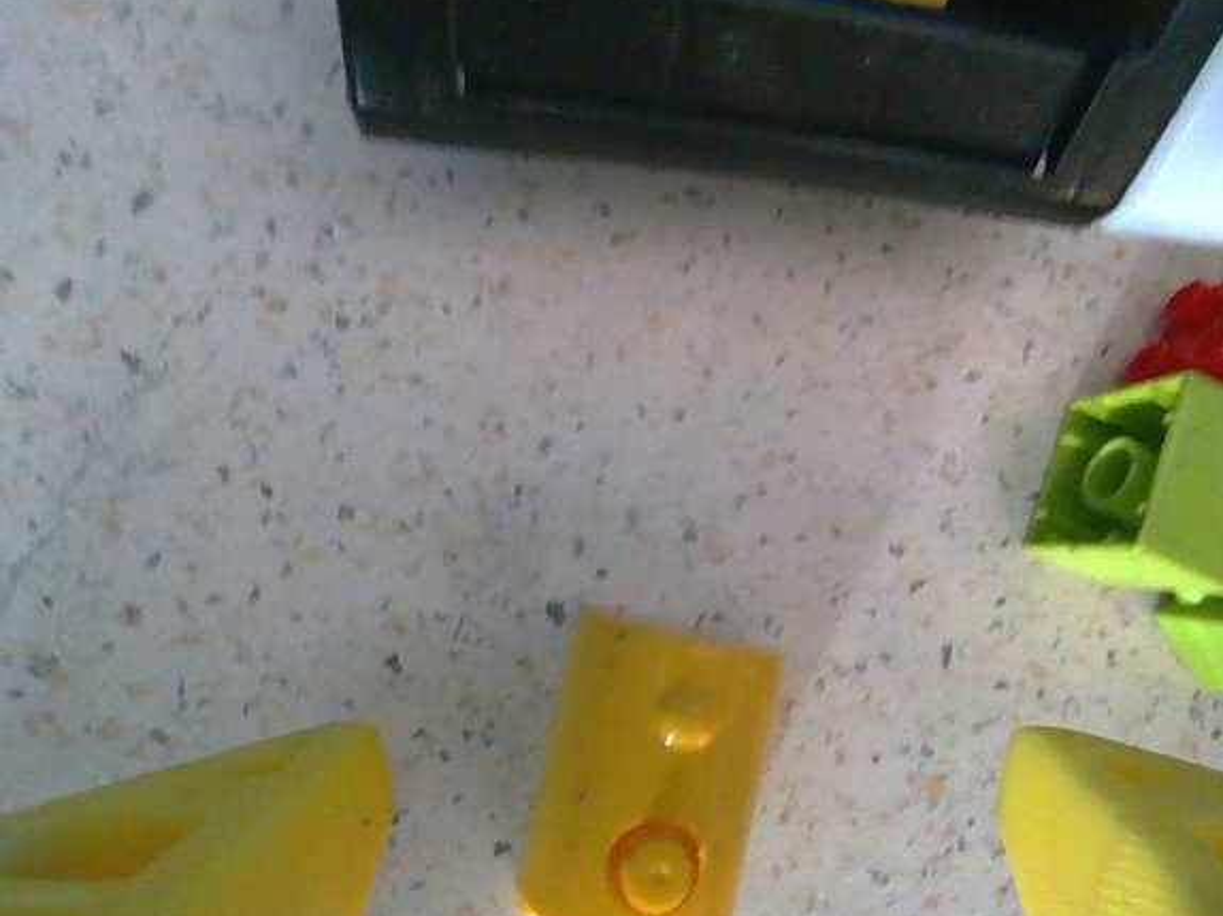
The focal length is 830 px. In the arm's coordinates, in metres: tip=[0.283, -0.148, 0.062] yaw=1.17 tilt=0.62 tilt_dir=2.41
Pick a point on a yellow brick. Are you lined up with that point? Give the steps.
Yellow brick: pixel (653, 816)
Going straight down, the gripper lands at: (655, 723)
Error right in the image ≈ 0.000 m
Error up in the image ≈ -0.013 m
Image right, in the arm's axes = (cos(yaw), sin(yaw)) = (cos(1.17), sin(1.17)) = (0.390, 0.921)
Image up, in the arm's axes = (-sin(yaw), cos(yaw)) = (-0.921, 0.390)
Move = error right × image right + error up × image up = 0.000 × (0.390, 0.921) + (-0.013) × (-0.921, 0.390) = (0.012, -0.005) m
Goal = tip + move = (0.283, -0.148) + (0.012, -0.005) = (0.295, -0.153) m
Length of the move = √(0.012² + (-0.005)²) = 0.013 m
Lined up (within 0.02 m)? 0.013 < 0.02, so yes
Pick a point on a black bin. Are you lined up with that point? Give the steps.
Black bin: pixel (702, 82)
Going straight down, the gripper lands at: (655, 723)
Error right in the image ≈ 0.005 m
Error up in the image ≈ 0.090 m
Image right, in the arm's axes = (cos(yaw), sin(yaw)) = (cos(1.17), sin(1.17)) = (0.390, 0.921)
Image up, in the arm's axes = (-sin(yaw), cos(yaw)) = (-0.921, 0.390)
Move = error right × image right + error up × image up = 0.005 × (0.390, 0.921) + 0.090 × (-0.921, 0.390) = (-0.081, 0.040) m
Goal = tip + move = (0.283, -0.148) + (-0.081, 0.040) = (0.202, -0.108) m
Length of the move = √((-0.081)² + 0.040²) = 0.090 m
Lined up (within 0.02 m)? 0.090 ≥ 0.02, so no
